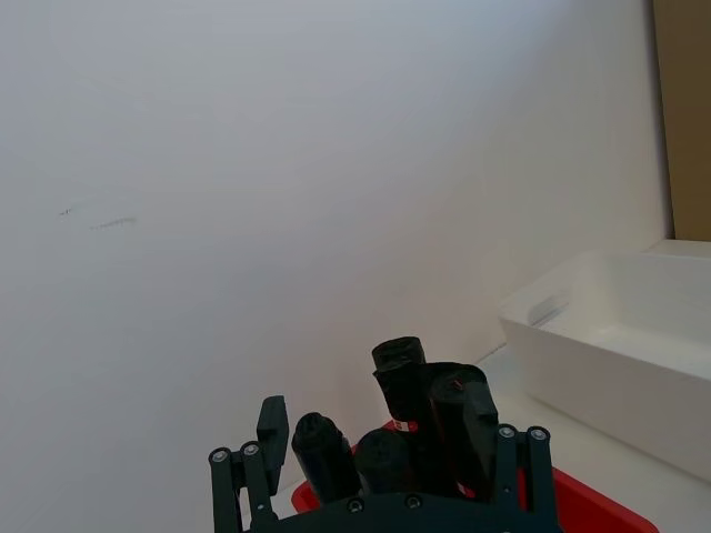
pixel (511, 92) camera depth - 61.7 cm
pixel (63, 498) distance from lens - 40.4 cm
camera depth of pixel (673, 227) - 78.3 cm
